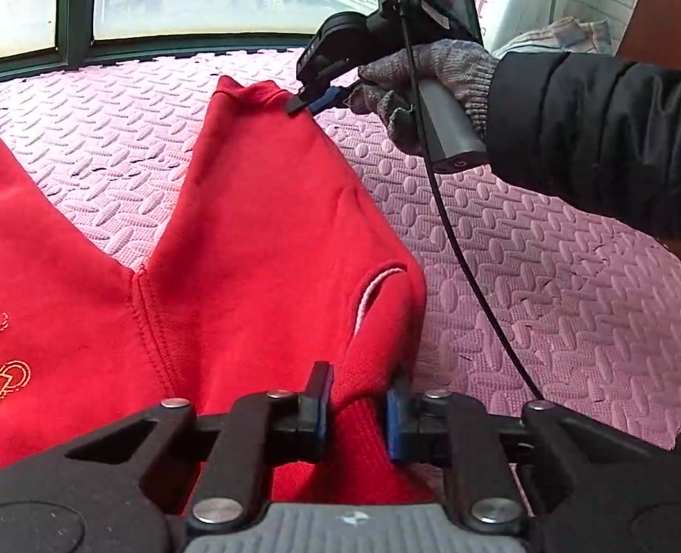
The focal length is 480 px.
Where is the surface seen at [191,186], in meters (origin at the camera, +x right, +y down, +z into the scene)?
(-0.112, -0.066, 0.341)

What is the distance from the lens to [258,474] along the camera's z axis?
72mm

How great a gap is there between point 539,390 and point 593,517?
0.25 metres

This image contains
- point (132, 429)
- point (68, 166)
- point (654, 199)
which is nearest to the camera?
point (132, 429)

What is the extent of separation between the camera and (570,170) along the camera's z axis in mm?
270

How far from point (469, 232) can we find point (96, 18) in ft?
1.97

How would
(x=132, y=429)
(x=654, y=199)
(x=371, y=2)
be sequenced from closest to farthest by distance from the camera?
(x=132, y=429) < (x=654, y=199) < (x=371, y=2)

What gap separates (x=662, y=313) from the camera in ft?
1.24

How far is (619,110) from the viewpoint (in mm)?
235

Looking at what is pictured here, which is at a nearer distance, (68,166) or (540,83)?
(540,83)

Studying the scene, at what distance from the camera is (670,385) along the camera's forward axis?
305mm

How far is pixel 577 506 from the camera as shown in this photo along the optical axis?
57 mm

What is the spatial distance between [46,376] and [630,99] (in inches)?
14.34

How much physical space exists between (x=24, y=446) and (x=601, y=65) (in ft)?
1.25

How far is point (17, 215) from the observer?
285mm

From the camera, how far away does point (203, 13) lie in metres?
0.66

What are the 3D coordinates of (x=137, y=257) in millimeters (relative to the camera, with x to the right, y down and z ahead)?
(-140, -12, 308)

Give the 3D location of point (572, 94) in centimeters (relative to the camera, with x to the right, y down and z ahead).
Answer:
(14.2, -11.1, 25.3)

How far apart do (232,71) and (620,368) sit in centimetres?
58.2

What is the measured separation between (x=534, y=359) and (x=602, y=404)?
0.196ft

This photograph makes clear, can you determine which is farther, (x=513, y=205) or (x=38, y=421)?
(x=513, y=205)

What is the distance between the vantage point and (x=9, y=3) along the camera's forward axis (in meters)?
0.46

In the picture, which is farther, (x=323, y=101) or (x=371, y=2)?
(x=371, y=2)
